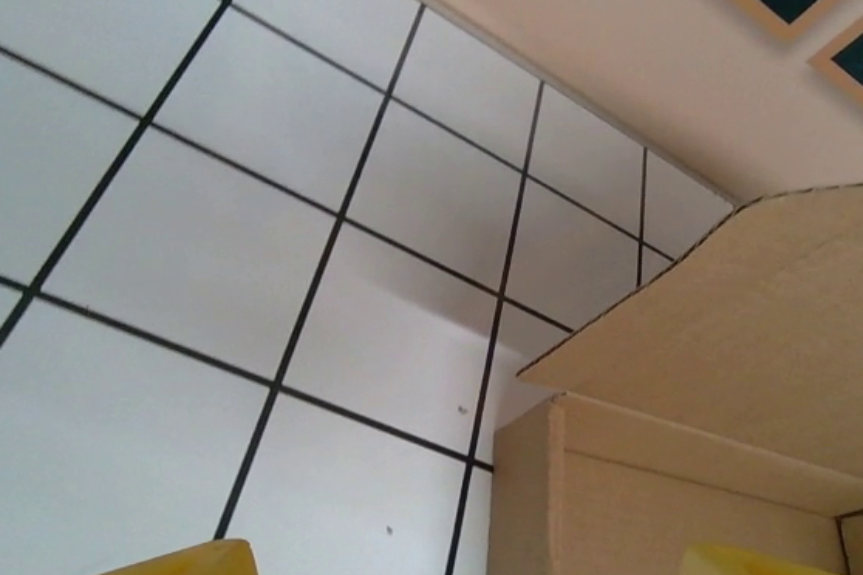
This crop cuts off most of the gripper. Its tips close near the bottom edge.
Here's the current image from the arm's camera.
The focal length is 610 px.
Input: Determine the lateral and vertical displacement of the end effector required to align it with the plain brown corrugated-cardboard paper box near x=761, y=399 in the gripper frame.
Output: Right by 12.9 centimetres, down by 6.5 centimetres
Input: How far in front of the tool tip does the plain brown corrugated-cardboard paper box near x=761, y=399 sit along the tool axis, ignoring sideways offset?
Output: Approximately 15.8 centimetres
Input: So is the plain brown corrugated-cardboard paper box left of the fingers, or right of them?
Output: Right
